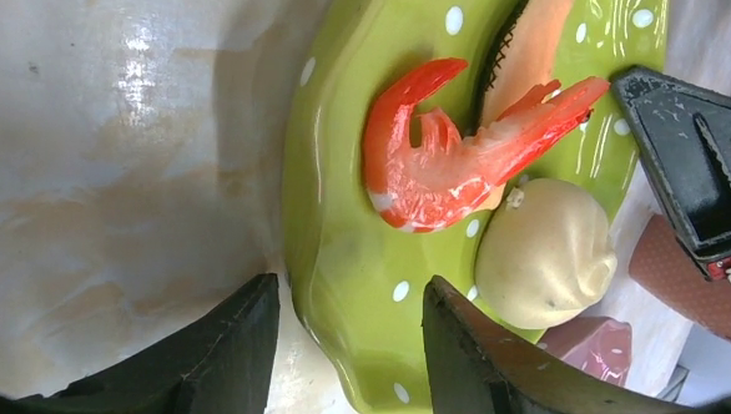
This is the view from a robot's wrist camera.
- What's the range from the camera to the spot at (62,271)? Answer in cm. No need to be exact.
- Maybe 11 centimetres.
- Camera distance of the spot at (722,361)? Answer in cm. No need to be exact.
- I'd estimate 68 centimetres.
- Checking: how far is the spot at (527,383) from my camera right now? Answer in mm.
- It's 77 millimetres away.
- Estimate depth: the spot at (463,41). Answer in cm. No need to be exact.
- Somewhere near 16 centimetres.
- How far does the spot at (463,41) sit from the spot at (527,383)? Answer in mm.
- Roughly 113 millimetres.
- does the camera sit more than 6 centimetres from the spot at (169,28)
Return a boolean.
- True
